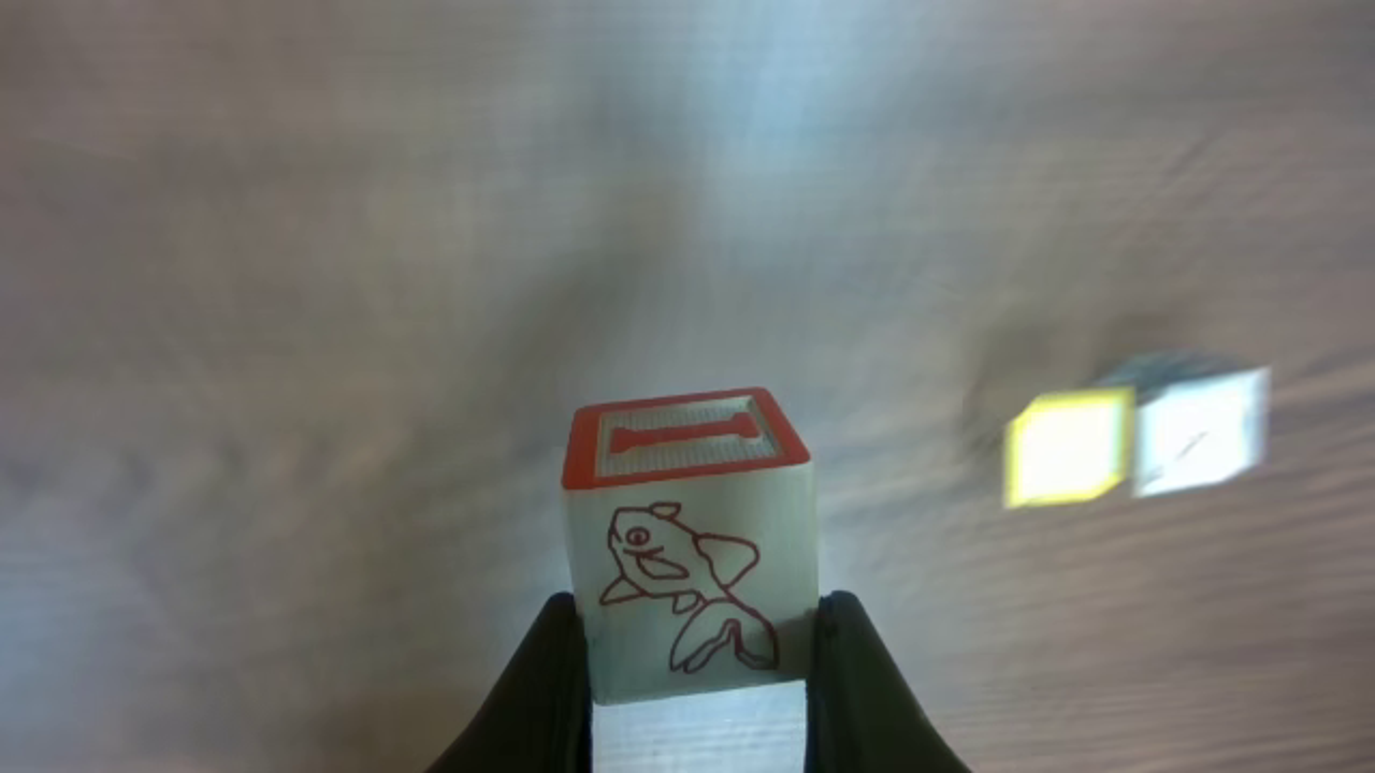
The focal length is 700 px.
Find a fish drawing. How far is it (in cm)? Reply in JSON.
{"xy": [684, 565], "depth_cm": 8.4}
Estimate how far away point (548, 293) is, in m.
0.204
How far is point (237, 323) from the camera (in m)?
0.204
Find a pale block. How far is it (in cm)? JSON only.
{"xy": [690, 497], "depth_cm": 8.2}
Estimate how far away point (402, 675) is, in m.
0.243
